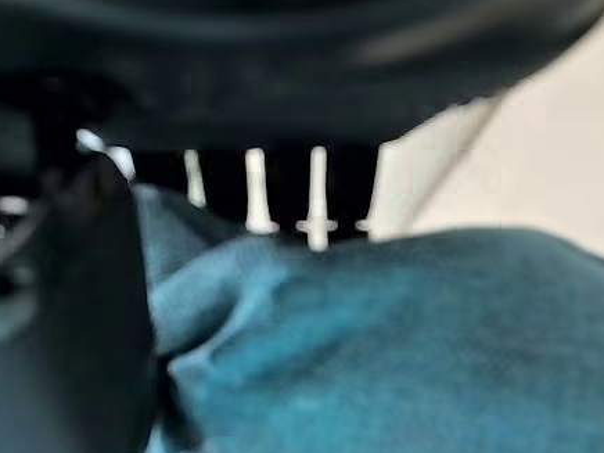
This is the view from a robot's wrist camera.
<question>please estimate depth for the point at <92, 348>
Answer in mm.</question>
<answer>65 mm</answer>
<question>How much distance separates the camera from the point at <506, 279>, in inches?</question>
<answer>3 in</answer>
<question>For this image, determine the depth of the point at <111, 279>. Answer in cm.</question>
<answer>7 cm</answer>
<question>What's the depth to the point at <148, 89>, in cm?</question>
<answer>6 cm</answer>
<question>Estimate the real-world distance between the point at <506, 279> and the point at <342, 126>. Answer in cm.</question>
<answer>5 cm</answer>
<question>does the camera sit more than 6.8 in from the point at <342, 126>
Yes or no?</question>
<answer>no</answer>
